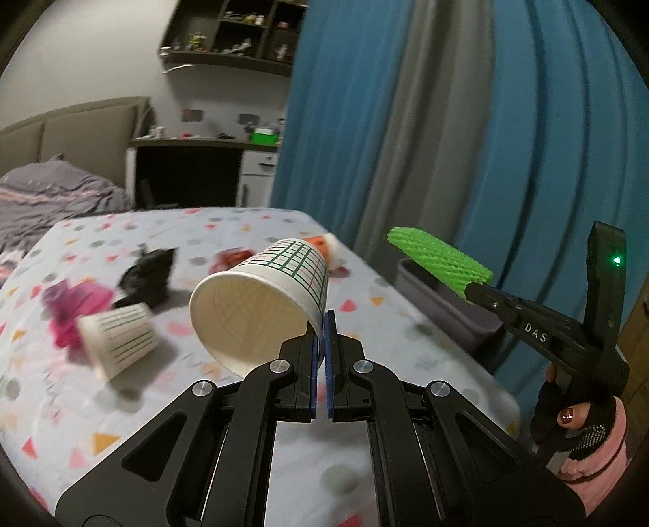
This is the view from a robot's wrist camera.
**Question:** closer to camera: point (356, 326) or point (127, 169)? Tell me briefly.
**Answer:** Going with point (356, 326).

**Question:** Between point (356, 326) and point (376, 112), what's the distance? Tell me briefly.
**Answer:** Approximately 63.0 centimetres.

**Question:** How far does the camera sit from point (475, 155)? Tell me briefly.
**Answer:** 48.8 centimetres or so.

